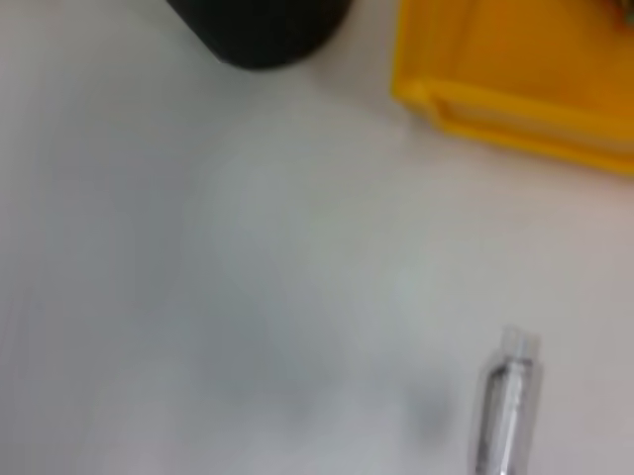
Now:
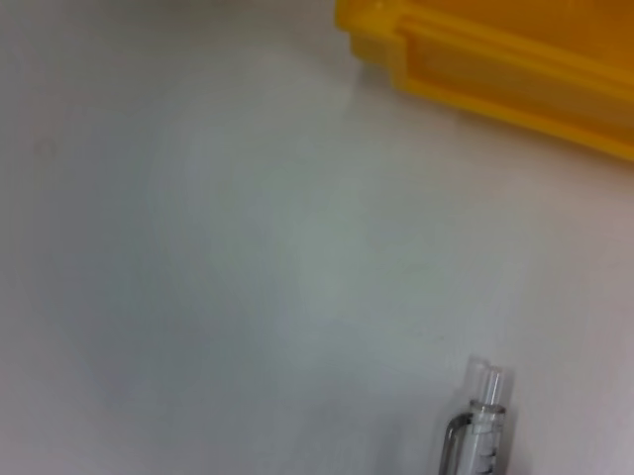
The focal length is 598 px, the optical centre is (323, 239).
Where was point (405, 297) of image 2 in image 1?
[452, 282]
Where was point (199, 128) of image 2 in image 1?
[292, 166]
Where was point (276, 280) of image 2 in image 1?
[354, 274]
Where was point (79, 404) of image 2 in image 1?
[216, 370]
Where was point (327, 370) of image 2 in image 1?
[395, 339]
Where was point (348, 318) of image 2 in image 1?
[409, 300]
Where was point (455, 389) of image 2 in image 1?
[494, 350]
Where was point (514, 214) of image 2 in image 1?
[533, 215]
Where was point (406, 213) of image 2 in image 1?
[449, 219]
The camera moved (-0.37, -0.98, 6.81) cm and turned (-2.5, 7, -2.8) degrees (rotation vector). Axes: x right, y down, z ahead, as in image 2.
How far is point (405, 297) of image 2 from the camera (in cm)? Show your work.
In image 1: (452, 282)
Lens distortion: small
Without the rotation = (452, 282) rotated by (2.5, -7, 2.8) degrees = (375, 260)
Shift in y = 260 − 297 = -37 px
Pixels from centre = 260 − 239 = 21 px
Depth = (focal length × move down − pixels from centre × move ahead) / shift = (598 × (-0.98) − 21 × 6.81) / (-37) = (-586.04 − 143.01) / (-37) = -729.05 / (-37) = 19.7 cm
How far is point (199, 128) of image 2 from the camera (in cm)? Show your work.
In image 1: (292, 166)
Lens distortion: small
Without the rotation = (292, 166) rotated by (2.5, -7, 2.8) degrees = (222, 135)
Shift in x = 222 − 199 = 23 px
Pixels from centre = 222 − 323 = -101 px
Depth = (focal length × move right − pixels from centre × move ahead) / shift = (598 × (-0.37) − (-101) × 6.81) / 23 = (-221.26 − (-687.81)) / 23 = 466.55 / 23 = 20.3 cm
